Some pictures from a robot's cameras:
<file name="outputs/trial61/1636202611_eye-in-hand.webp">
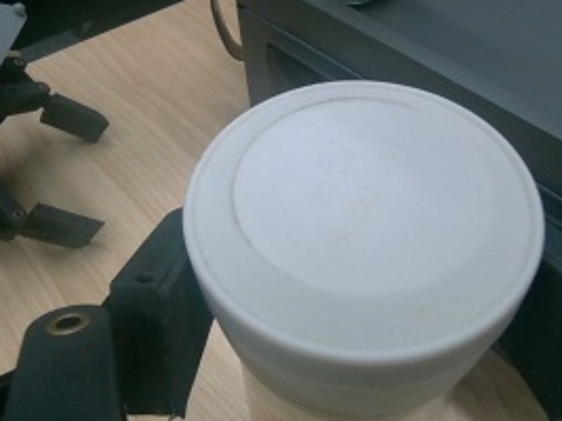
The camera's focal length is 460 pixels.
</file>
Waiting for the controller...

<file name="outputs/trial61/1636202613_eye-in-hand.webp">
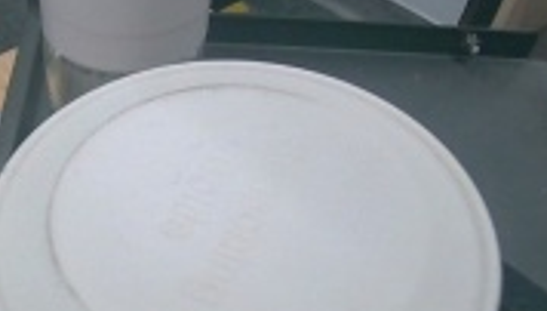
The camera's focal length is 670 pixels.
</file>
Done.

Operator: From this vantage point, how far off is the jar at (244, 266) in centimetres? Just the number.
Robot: 7.1
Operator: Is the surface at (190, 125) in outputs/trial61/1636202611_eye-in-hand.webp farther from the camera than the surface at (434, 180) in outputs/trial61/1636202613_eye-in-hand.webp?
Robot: yes
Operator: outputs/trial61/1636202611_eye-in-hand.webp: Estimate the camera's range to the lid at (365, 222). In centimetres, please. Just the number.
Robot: 7.0
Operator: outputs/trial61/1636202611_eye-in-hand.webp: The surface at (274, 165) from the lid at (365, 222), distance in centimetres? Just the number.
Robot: 1.9
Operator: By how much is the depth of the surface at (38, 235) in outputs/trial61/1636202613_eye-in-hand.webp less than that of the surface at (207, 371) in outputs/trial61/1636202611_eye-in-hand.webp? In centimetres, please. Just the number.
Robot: 14.5
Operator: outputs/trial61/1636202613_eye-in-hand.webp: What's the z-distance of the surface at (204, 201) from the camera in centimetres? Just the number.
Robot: 7.7
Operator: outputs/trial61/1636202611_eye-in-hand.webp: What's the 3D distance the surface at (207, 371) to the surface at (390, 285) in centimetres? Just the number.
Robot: 17.2
